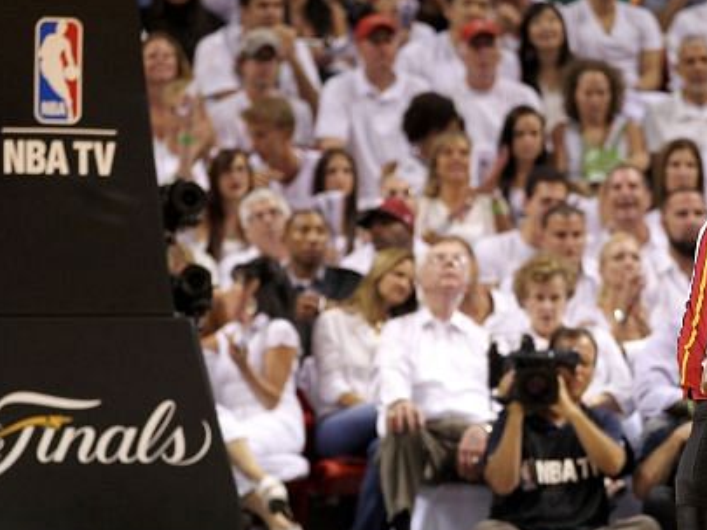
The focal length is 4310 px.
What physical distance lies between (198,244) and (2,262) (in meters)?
6.47

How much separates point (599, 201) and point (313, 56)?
3151 mm

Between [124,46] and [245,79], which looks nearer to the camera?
[124,46]

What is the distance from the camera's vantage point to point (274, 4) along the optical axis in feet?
80.5

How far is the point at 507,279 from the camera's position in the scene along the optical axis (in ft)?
73.5

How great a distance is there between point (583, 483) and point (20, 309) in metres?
3.40

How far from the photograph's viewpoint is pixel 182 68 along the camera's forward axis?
23.7 metres

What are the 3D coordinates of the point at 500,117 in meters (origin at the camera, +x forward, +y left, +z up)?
(24.73, -0.84, 0.85)

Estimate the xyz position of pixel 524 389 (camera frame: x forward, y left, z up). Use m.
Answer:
(17.65, -0.70, -0.51)

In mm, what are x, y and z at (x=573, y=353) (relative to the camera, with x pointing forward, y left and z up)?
(17589, -898, -360)

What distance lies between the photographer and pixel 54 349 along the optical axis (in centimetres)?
1573

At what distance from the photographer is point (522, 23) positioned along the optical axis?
25.3 meters

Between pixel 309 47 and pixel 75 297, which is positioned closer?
pixel 75 297

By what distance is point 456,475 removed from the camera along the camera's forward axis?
1897 centimetres

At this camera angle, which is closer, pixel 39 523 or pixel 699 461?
pixel 699 461

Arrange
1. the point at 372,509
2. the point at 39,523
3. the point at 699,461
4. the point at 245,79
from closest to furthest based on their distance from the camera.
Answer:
1. the point at 699,461
2. the point at 39,523
3. the point at 372,509
4. the point at 245,79

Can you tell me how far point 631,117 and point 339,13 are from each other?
2036 millimetres

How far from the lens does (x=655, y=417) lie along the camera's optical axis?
18950mm

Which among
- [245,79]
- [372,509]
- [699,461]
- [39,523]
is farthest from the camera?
[245,79]

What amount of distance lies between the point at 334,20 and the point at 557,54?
162 cm

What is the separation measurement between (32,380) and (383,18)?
29.7ft

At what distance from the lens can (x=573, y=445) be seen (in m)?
18.2

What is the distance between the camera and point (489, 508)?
18.9m
